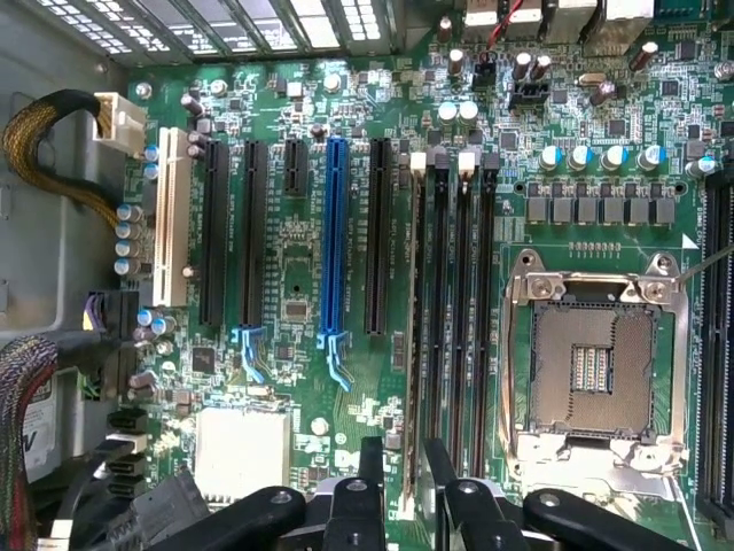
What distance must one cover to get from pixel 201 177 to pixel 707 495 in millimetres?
271

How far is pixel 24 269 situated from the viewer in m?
0.19

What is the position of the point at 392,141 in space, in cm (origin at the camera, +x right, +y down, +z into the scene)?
(1.3, -6.6, 21.4)

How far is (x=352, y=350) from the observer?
0.22 metres

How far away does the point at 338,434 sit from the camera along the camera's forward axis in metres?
0.22

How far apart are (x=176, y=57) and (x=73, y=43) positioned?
0.144 ft

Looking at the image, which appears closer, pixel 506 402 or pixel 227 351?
pixel 506 402

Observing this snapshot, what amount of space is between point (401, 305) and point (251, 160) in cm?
9.9

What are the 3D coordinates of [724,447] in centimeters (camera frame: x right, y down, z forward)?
(15.0, 7.0, 18.7)

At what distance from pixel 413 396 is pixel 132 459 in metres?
0.15

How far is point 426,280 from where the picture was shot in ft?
0.68

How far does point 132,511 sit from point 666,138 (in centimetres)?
26.8

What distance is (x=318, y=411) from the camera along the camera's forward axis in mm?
218

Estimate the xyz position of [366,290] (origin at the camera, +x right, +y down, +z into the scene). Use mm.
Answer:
(0, 5, 208)

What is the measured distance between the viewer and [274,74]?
22.3 centimetres

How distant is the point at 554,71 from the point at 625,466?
17.6cm

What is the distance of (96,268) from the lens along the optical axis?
0.23 meters

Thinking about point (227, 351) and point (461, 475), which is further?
point (227, 351)

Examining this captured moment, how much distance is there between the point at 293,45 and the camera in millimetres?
213

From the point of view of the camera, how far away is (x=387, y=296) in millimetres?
212

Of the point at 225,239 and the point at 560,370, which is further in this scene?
the point at 225,239
